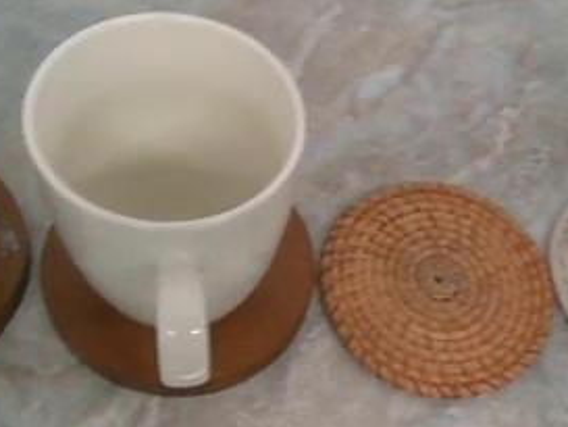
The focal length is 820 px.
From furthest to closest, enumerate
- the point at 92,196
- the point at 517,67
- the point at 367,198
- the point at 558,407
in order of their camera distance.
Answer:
the point at 517,67 > the point at 367,198 > the point at 558,407 > the point at 92,196

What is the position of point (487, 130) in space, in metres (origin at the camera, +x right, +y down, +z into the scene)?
(0.105, -0.043, 0.415)

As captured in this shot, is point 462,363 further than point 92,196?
Yes

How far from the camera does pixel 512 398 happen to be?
13.25 inches

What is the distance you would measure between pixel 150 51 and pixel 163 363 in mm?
105

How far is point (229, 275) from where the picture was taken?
27.2 cm

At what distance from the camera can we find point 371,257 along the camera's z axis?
361 mm

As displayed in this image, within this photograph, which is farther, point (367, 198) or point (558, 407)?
point (367, 198)

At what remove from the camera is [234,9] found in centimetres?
44.3

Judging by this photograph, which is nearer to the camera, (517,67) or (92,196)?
(92,196)

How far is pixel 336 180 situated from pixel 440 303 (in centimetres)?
7.9

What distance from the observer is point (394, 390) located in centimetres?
33.5

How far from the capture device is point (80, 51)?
0.892ft

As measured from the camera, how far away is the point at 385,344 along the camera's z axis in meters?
0.340

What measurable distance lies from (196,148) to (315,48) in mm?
142

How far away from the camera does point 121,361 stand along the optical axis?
1.061 ft

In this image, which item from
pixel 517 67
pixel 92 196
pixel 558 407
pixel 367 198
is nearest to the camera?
pixel 92 196

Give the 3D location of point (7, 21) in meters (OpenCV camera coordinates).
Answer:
(-0.129, -0.090, 0.425)

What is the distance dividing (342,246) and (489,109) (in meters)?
0.123

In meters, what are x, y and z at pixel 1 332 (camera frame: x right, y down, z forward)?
(-0.108, 0.047, 0.338)

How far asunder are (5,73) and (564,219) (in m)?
0.271

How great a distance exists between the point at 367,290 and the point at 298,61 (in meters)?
0.136

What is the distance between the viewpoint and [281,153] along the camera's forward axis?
27.2 centimetres
